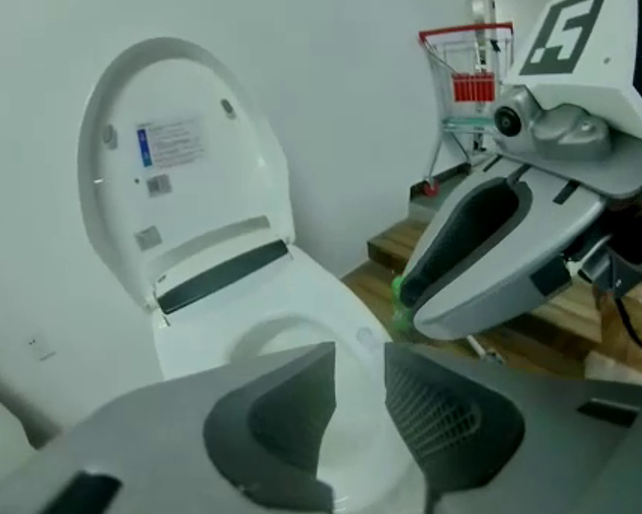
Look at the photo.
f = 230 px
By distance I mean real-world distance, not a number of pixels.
Question: how far is it the spot at pixel [367, 361] to the spot at pixel [567, 182]
Use a full sentence.
Answer: The 3D distance between the spot at pixel [367, 361] and the spot at pixel [567, 182] comes to 15.7 inches.

Question: Which is the more faraway one, the spot at pixel [378, 245] or the spot at pixel [567, 182]? Use a full sentence.
Answer: In terms of distance to the camera, between the spot at pixel [378, 245] and the spot at pixel [567, 182] the larger belongs to the spot at pixel [378, 245].

Question: Tell me by how much the spot at pixel [367, 361] is farther from the camera than the spot at pixel [463, 296]. Use a full sentence.
Answer: Compared with the spot at pixel [463, 296], the spot at pixel [367, 361] is farther from the lens by 12.3 inches.

Question: What distance separates the spot at pixel [453, 119] from the camera? Use a full sentence.
Answer: Seen from the camera, the spot at pixel [453, 119] lies at a depth of 42.1 inches.

Question: 76 inches — is the spot at pixel [424, 197] closer than that to the camera?
Answer: yep

